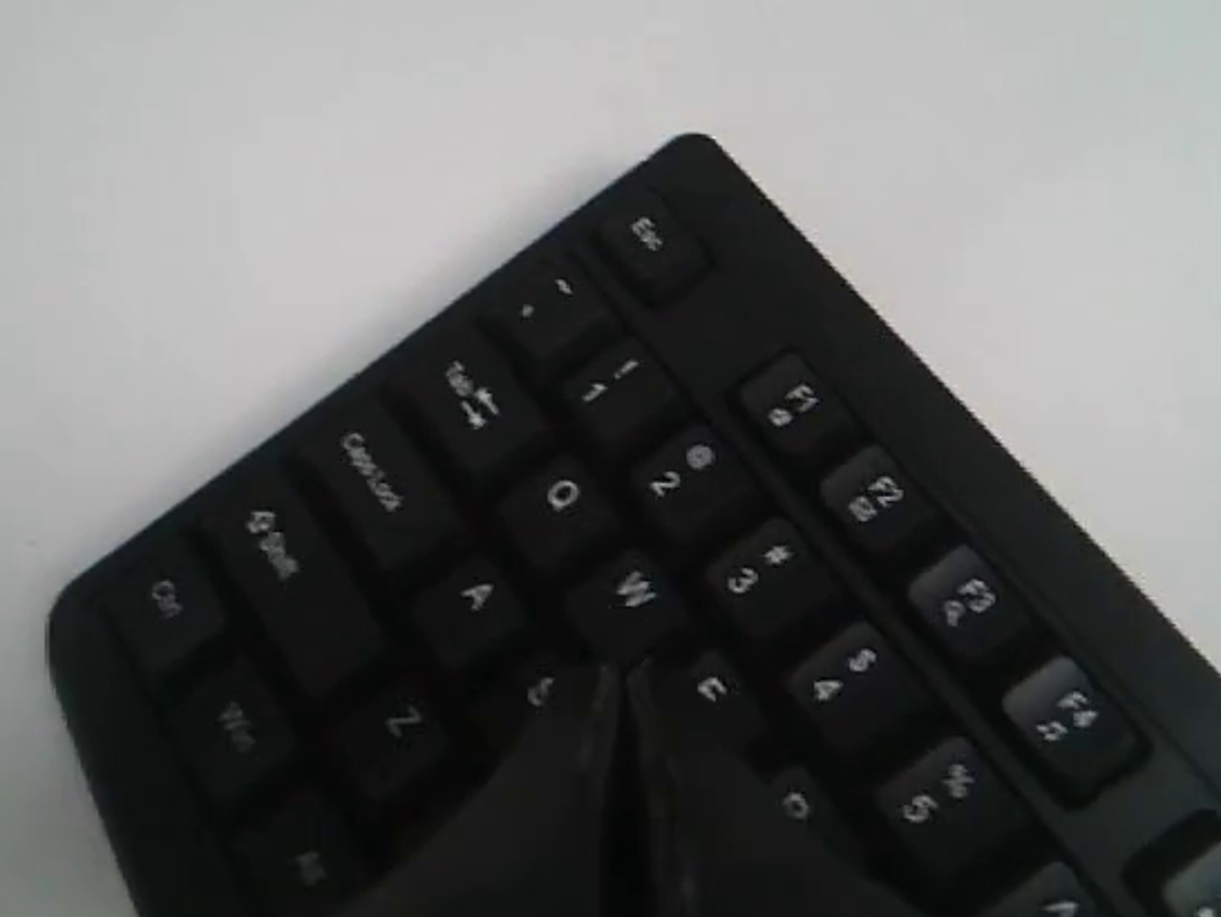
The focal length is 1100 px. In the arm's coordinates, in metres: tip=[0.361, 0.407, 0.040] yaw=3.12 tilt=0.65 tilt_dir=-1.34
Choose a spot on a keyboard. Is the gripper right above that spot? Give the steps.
Keyboard: pixel (660, 446)
Going straight down, the gripper lands at: (672, 800)
Offset right in the picture ≈ 0.001 m
Offset up in the picture ≈ 0.052 m
Picture right, in the arm's axes = (cos(yaw), sin(yaw)) = (cos(3.12), sin(3.12)) = (-1.000, 0.022)
Picture up, in the arm's axes = (-sin(yaw), cos(yaw)) = (-0.022, -1.000)
Move = offset right × picture right + offset up × picture up = 0.001 × (-1.000, 0.022) + 0.052 × (-0.022, -1.000) = (-0.002, -0.052) m
Target = tip + move = (0.361, 0.407) + (-0.002, -0.052) = (0.359, 0.355) m
Distance to move = √((-0.002)² + (-0.052)²) = 0.052 m
Lined up (within 0.02 m)? 0.052 ≥ 0.02, so no
